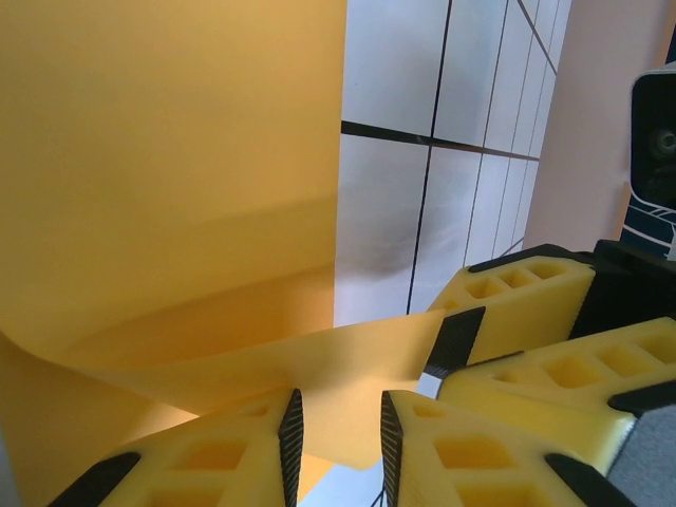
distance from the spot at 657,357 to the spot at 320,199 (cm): 9.8
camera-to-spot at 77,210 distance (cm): 6.9
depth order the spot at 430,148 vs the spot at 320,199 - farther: spot at 430,148
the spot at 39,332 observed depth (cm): 6.8
